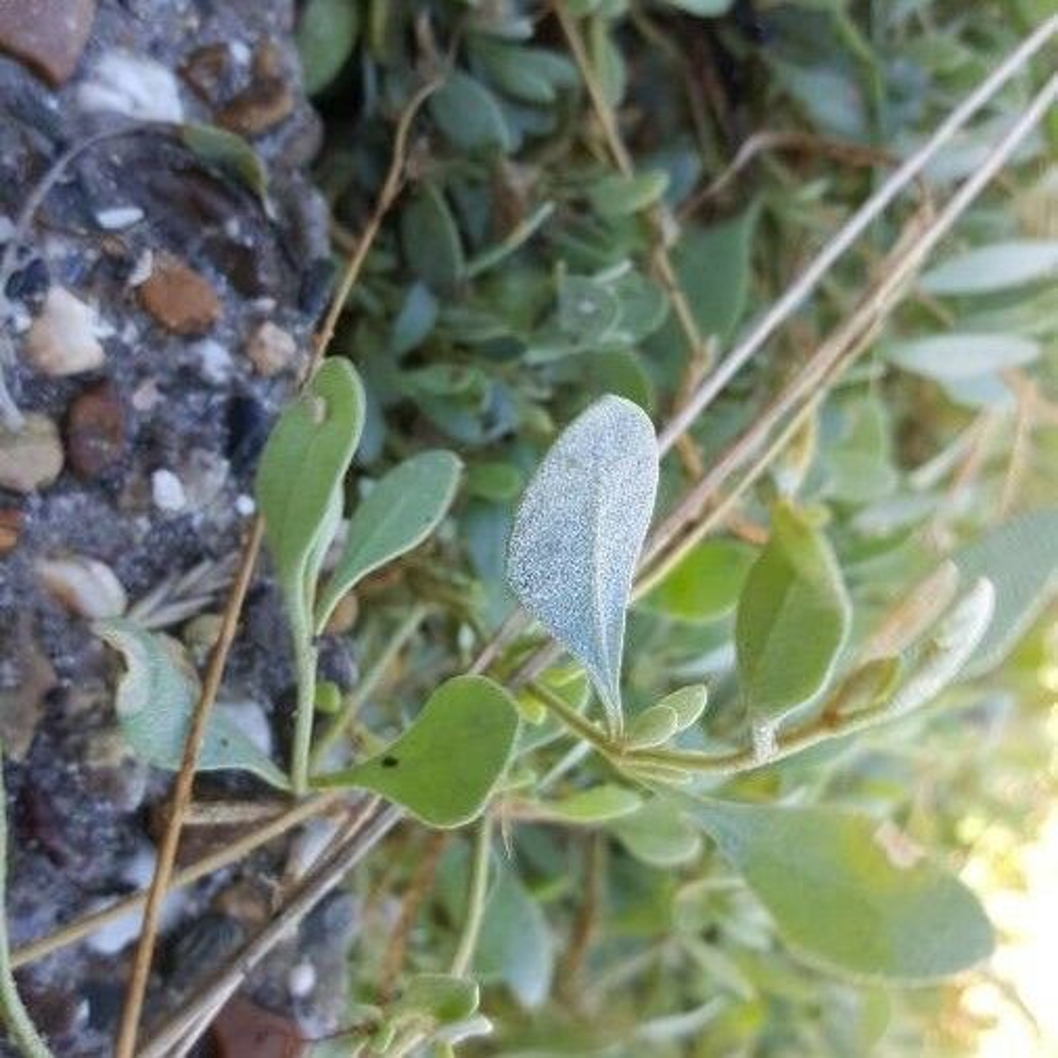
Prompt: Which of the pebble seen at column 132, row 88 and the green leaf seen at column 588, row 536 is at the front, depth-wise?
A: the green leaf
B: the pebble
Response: A

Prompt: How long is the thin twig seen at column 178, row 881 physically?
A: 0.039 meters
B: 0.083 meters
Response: A

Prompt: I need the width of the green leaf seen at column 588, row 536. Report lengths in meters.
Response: 0.013 meters

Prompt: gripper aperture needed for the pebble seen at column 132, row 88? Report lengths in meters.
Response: 0.007 meters

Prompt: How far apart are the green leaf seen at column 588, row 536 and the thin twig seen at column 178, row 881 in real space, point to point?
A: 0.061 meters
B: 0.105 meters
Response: A

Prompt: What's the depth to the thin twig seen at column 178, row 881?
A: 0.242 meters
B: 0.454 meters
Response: A

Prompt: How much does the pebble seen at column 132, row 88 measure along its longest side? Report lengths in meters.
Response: 0.011 meters

